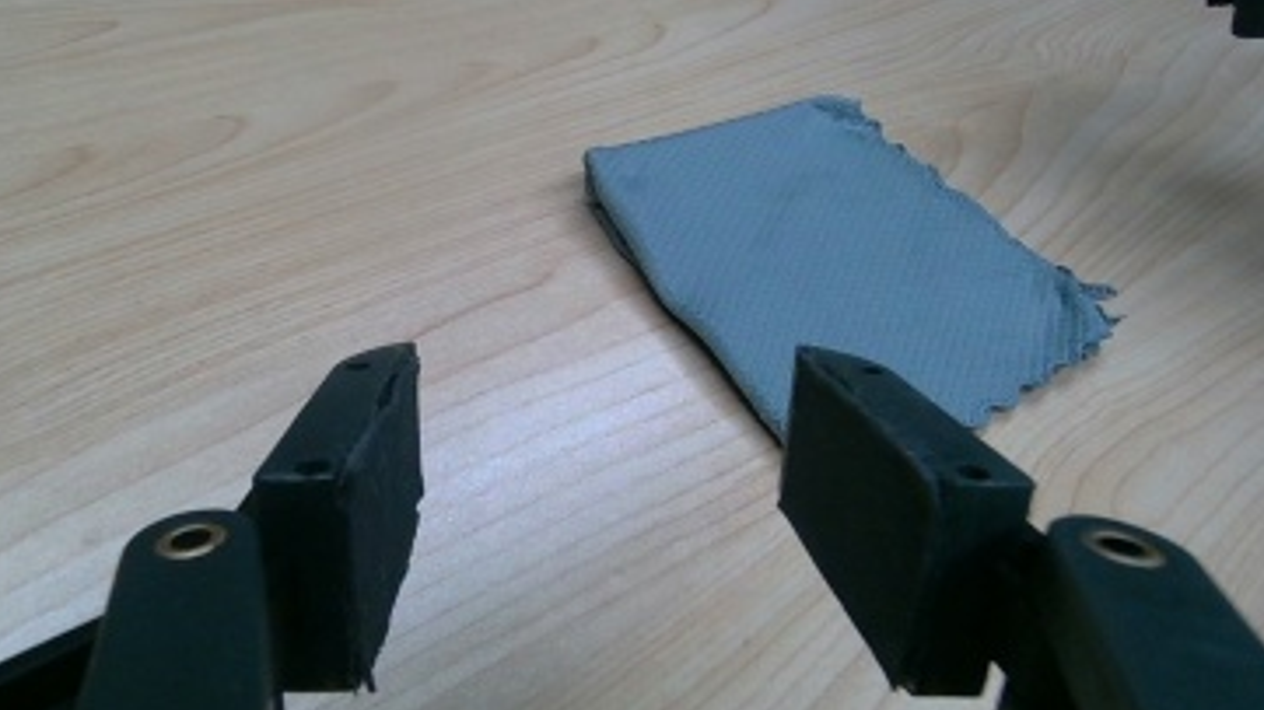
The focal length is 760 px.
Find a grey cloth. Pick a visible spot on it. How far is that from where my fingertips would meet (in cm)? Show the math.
Where the fingertips would meet: at (598, 404), depth ≈ 11.2 cm
Grey cloth: at (803, 243), depth ≈ 22.1 cm
Forward = object depth − fingertip depth = 22.1 − 11.2 = 10.9 cm
Right of the fingertips ≈ 7.1 cm
Down from the fingertips ≈ -4.1 cm
Straight-line distance = √(forward² + right² + down²) = √(10.9² + 7.1² + (-4.1)²) = 13.6 cm
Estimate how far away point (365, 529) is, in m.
0.075
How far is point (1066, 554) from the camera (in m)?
0.062
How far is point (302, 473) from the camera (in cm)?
7.1
